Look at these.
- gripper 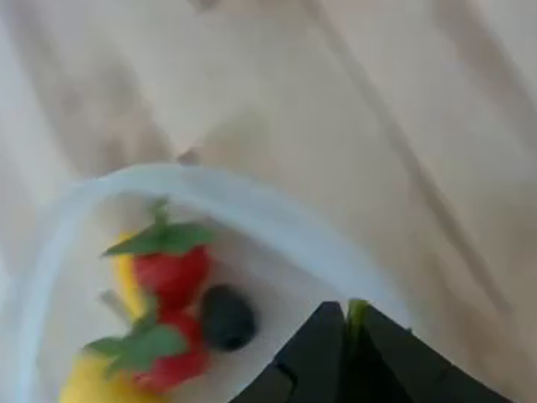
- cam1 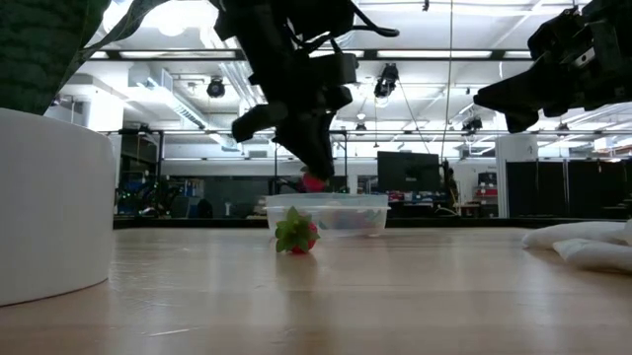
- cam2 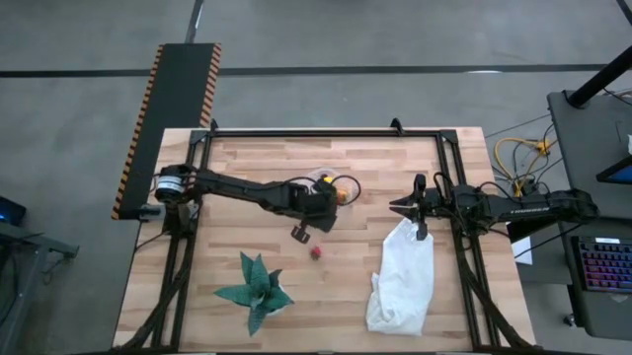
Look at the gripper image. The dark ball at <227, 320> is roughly 0.021 metres across.
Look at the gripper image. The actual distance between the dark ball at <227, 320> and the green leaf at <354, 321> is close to 0.098 metres.
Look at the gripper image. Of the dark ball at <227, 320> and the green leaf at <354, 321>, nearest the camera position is the green leaf.
